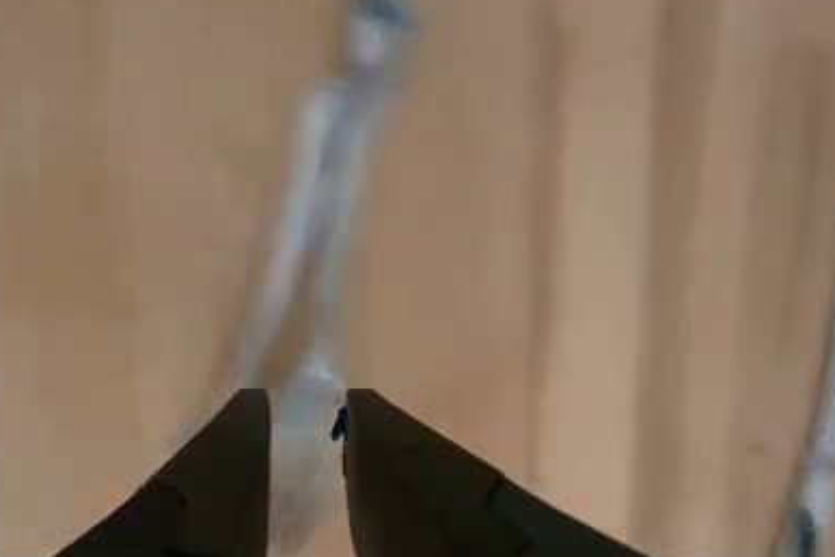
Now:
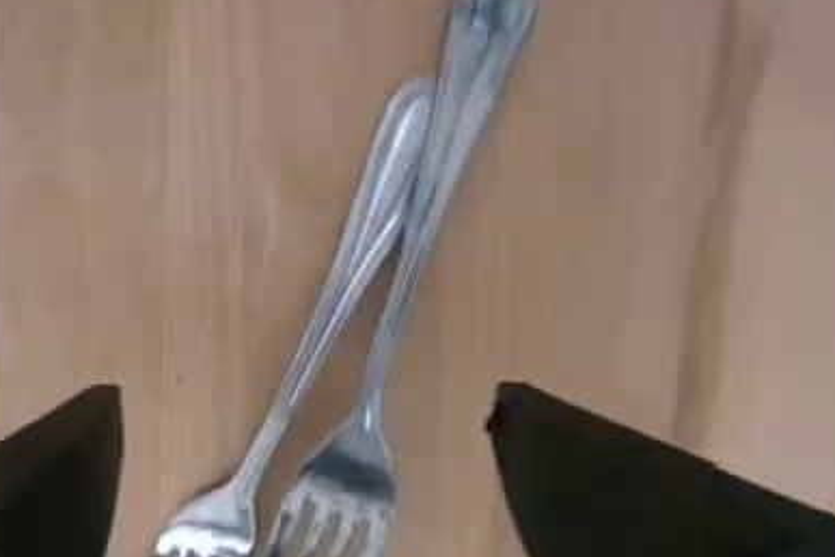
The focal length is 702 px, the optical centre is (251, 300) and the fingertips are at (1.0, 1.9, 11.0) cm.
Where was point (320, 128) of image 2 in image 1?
[251, 125]
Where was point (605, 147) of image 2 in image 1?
[470, 126]
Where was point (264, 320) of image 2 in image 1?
[220, 293]
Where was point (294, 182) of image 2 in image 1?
[234, 174]
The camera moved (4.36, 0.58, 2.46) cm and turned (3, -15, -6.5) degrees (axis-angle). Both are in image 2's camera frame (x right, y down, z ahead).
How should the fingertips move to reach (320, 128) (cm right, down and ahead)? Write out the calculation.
Match in image 1: (251, 125)
Lens distortion: small
Without the rotation = (251, 125) rotated by (-3, 15, 6.5) degrees = (456, 170)
Shift in x = 456 - 320 = 136 px
Pixels from centre = 456 - 251 = 205 px
Depth = (focal length * move right - pixels from centre * move ahead) / shift = (702 * 4.36 - 205 * 2.46) / 136 = (3060.72 - 504.3) / 136 = 2556.42 / 136 = 18.8 cm
Right of the camera = (x - centre x) * depth / focal length = (320 - 251) * 18.8 / 702 = 1.8 cm
Down from the camera = (y - centre y) * depth / focal length = (128 - 300) * 18.8 / 702 = -4.6 cm
Offset = (right, down, depth) - fingertips = (1.8, -4.6, 18.8) - (1.0, 1.9, 11.0) = (0.8, -6.5, 7.8) cm
Would closing now pinch that exact spot? no
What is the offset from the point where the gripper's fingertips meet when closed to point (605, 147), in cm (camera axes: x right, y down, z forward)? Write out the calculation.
Match in image 1: (470, 126)
Lens distortion: small
Without the rotation = (470, 126) rotated by (-3, 15, 6.5) degrees = (710, 185)
Shift in x = 710 - 605 = 105 px
Pixels from centre = 710 - 251 = 459 px
Depth = (focal length * move right - pixels from centre * move ahead) / shift = (702 * 4.36 - 459 * 2.46) / 105 = (3060.72 - 1129.14) / 105 = 1931.58 / 105 = 18.4 cm
Right of the camera = (x - centre x) * depth / focal length = (605 - 251) * 18.4 / 702 = 9.3 cm
Down from the camera = (y - centre y) * depth / focal length = (147 - 300) * 18.4 / 702 = -4.0 cm
Offset = (right, down, depth) - fingertips = (9.3, -4.0, 18.4) - (1.0, 1.9, 11.0) = (8.3, -5.9, 7.4) cm
Would closing now pinch that exact spot? no
